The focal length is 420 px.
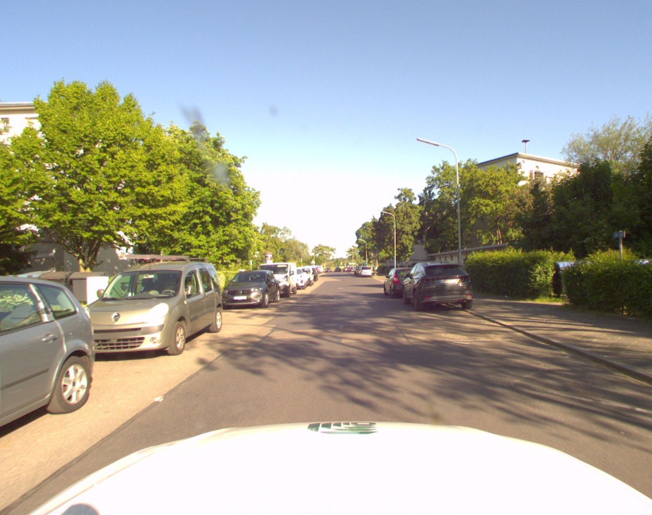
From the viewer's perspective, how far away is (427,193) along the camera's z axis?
62877 millimetres

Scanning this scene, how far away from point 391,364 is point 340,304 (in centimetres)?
1127

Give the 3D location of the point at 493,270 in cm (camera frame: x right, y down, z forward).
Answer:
(757, 57, 1871)

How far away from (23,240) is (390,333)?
711 inches

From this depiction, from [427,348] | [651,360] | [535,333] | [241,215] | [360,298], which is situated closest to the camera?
[651,360]

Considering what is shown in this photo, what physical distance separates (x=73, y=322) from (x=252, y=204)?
25264 mm

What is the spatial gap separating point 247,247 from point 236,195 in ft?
14.0

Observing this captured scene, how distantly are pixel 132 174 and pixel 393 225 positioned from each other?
42183 millimetres

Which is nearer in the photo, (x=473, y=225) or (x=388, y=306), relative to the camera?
(x=388, y=306)

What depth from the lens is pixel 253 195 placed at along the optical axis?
31347 mm

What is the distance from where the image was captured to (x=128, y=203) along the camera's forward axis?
1911 cm

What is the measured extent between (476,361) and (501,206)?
4405 cm

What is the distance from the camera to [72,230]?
1941 centimetres

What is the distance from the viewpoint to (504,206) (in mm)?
46649

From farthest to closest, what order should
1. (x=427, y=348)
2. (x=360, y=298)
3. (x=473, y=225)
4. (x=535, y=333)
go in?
(x=473, y=225) > (x=360, y=298) > (x=535, y=333) > (x=427, y=348)

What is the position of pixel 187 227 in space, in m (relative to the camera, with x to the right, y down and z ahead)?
(-9.15, -1.94, 28.23)

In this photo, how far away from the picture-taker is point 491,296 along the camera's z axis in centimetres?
1851

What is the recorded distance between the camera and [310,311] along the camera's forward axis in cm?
1516

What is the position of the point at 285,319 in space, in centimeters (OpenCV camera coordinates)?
(-123, 192, 1302)

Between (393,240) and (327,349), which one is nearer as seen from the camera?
(327,349)

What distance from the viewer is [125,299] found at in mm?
9066

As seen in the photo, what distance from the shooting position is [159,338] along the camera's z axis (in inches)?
290

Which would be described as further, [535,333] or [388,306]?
[388,306]
